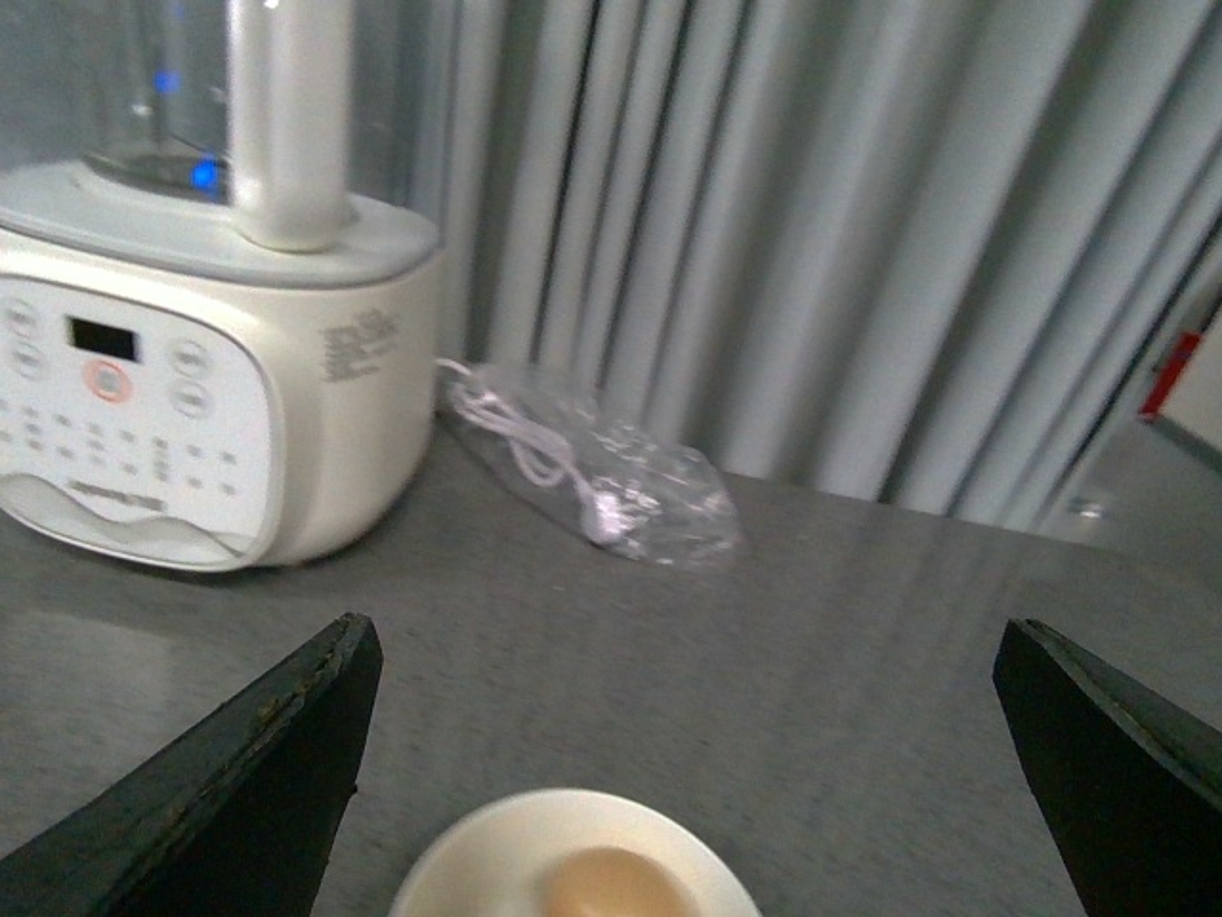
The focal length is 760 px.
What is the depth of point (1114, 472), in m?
0.689
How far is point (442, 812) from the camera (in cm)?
30.8
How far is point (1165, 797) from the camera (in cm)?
7.3
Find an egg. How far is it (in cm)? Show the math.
Position in the image: (600, 879)
Edge pixels: (545, 881), (674, 881)
Size in pixels = 674 - 545 = 129 px
Real size ≈ 4.4 cm
Depth = focal length * real size / size in pixels = 760 * 4.4 / 129 = 25.9 cm
